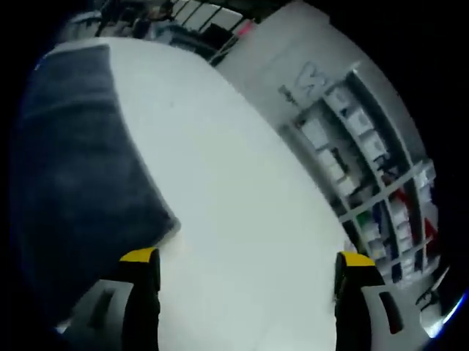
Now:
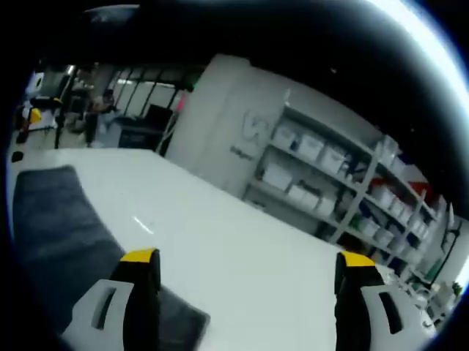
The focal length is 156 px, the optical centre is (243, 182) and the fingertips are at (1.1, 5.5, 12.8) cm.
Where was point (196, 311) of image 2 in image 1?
[167, 213]
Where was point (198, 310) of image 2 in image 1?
[170, 212]
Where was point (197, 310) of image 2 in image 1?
[169, 212]
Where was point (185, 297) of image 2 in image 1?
[163, 193]
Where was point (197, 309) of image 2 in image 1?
[170, 211]
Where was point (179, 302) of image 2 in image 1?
[153, 193]
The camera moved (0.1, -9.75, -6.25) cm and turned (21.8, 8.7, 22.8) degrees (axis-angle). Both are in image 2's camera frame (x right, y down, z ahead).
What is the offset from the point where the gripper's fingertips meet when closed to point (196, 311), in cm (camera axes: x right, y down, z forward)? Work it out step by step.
Same point in image 1: (167, 213)
Lens distortion: too large to triangulate
Estimated depth ≈ 21.1 cm
Right of the camera ≈ -9.2 cm
Down from the camera ≈ 24.7 cm
From the fingertips = (right, down, depth) − fingertips = (-9.2, 24.7, 21.1) − (1.1, 5.5, 12.8) = (-10.3, 19.2, 8.3) cm
Between the fingers? no
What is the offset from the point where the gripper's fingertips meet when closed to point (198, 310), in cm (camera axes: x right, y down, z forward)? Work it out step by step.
Same point in image 1: (170, 212)
Lens distortion: too large to triangulate
Estimated depth ≈ 21.5 cm
Right of the camera ≈ -8.8 cm
Down from the camera ≈ 24.8 cm
From the fingertips = (right, down, depth) − fingertips = (-8.8, 24.8, 21.5) − (1.1, 5.5, 12.8) = (-9.9, 19.3, 8.7) cm
Between the fingers? no
